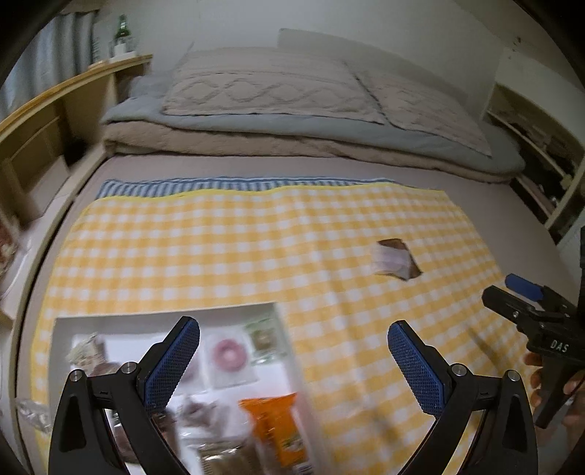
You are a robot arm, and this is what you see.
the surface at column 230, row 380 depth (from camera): 22.0 centimetres
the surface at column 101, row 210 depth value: 31.2 centimetres
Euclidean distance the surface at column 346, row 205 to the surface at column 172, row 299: 35.4 centimetres
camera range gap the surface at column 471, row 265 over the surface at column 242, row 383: 16.6 centimetres
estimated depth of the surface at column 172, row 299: 27.3 centimetres
